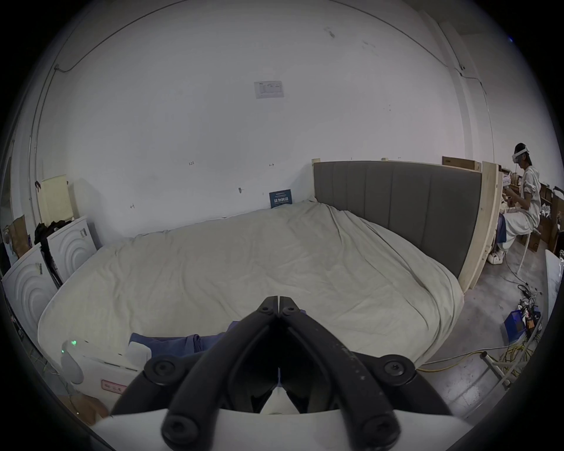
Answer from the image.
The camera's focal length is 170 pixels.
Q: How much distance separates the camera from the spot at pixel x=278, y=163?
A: It's about 124.9 centimetres away.
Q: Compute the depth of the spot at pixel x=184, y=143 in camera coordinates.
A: It's about 102.2 centimetres away.
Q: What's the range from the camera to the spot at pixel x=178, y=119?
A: I'd estimate 94.2 centimetres.
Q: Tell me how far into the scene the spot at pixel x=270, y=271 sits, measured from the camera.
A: Depth: 51.8 centimetres.
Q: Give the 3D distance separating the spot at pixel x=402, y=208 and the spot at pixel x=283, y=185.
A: About 96.6 centimetres, straight-line.
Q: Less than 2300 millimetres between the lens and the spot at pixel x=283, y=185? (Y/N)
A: Y
